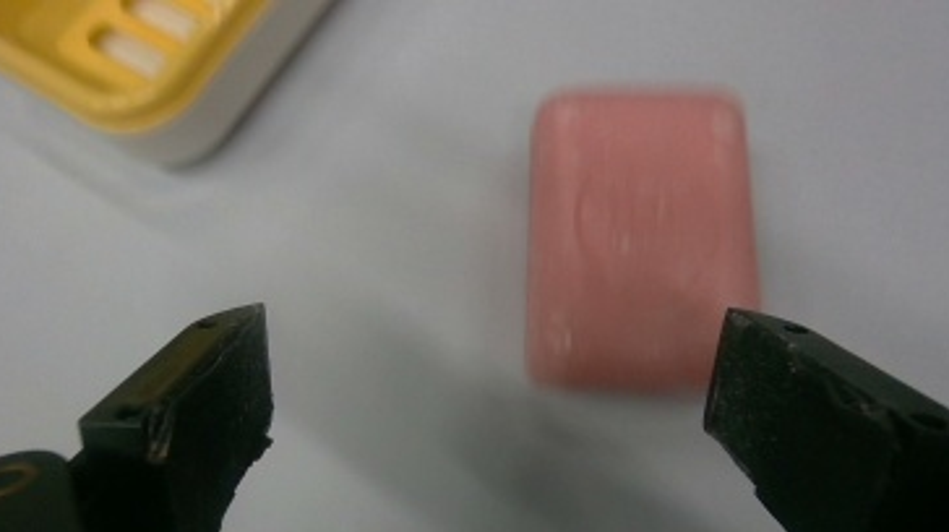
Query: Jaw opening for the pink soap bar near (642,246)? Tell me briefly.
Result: Looks like 5.0 centimeters.
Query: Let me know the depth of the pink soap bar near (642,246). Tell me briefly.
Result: Roughly 13.2 centimeters.
